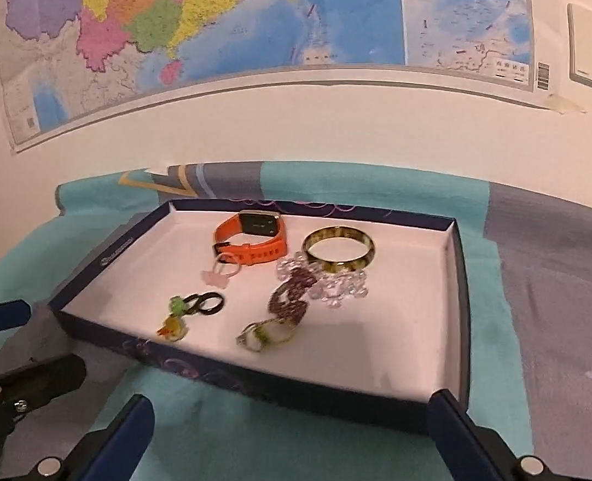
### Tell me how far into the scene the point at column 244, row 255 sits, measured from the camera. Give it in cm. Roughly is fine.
That's 28 centimeters.

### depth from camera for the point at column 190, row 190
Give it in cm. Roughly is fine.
Somewhere near 43 centimeters.

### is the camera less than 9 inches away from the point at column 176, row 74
No

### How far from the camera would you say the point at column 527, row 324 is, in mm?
That's 196 millimeters.

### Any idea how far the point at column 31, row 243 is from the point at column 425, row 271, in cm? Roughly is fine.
Somewhere around 54 centimeters.

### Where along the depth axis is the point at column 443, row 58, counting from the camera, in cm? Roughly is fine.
It's 28 centimeters away.

